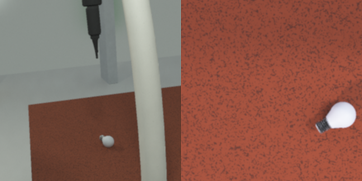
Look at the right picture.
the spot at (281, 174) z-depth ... 363 millimetres
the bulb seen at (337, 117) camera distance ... 321 millimetres
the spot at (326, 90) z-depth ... 346 millimetres
